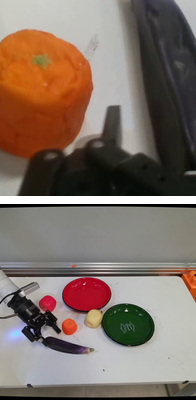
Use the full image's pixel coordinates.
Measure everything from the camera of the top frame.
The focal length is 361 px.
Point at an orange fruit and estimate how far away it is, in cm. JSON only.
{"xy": [32, 89], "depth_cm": 17.0}
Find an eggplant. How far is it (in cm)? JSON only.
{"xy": [177, 64], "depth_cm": 24.5}
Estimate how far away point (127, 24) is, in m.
0.29
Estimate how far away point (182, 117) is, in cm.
22.0
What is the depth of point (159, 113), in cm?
23.5
